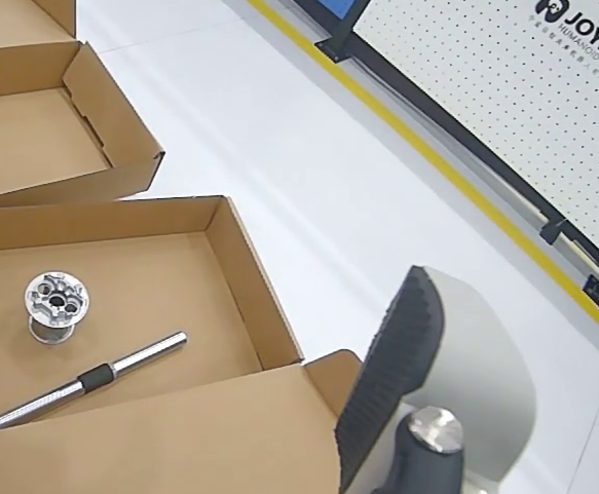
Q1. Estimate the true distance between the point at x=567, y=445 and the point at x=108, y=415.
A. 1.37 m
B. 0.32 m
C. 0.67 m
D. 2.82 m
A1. A.

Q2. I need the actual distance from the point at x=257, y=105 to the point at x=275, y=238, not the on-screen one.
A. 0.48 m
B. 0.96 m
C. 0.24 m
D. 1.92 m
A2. A.

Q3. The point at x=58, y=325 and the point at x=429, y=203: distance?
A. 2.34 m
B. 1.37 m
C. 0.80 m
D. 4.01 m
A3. B.

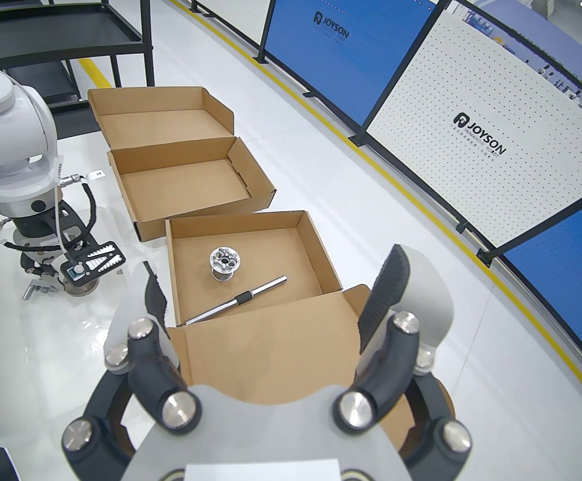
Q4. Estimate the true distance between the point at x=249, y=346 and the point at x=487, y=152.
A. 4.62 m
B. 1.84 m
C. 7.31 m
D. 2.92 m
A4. B.

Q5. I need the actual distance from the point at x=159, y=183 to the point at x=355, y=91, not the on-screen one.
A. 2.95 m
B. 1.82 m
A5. B.

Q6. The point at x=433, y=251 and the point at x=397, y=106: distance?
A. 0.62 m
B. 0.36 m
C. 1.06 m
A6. C.

